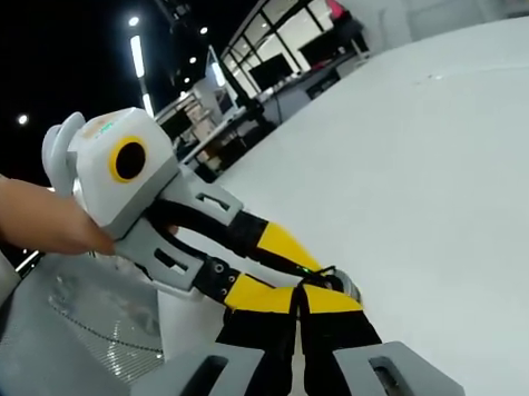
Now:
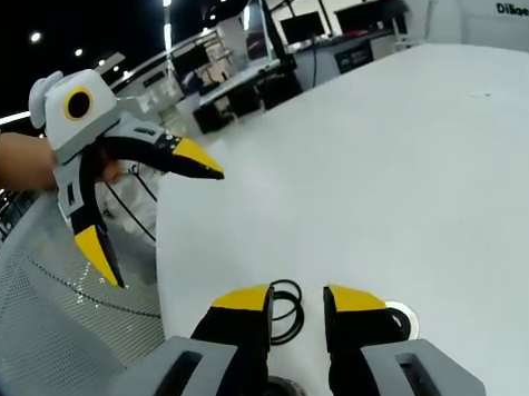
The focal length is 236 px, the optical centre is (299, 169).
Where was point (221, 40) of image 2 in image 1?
[199, 101]
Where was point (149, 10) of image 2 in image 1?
[125, 83]
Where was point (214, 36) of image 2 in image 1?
[192, 98]
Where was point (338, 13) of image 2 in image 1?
[301, 50]
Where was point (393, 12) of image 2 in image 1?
[350, 34]
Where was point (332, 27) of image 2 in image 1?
[300, 64]
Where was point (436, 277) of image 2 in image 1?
[383, 244]
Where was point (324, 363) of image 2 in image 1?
hidden
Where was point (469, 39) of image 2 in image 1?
[420, 33]
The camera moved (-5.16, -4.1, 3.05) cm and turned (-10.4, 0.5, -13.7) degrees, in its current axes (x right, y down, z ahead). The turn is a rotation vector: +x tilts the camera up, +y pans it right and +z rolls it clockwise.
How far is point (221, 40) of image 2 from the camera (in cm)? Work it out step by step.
In image 1: (199, 101)
Lens distortion: too large to triangulate
Estimated depth ≈ 397.9 cm
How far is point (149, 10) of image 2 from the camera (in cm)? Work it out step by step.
In image 1: (125, 83)
Lens distortion: too large to triangulate
Estimated depth ≈ 244.2 cm
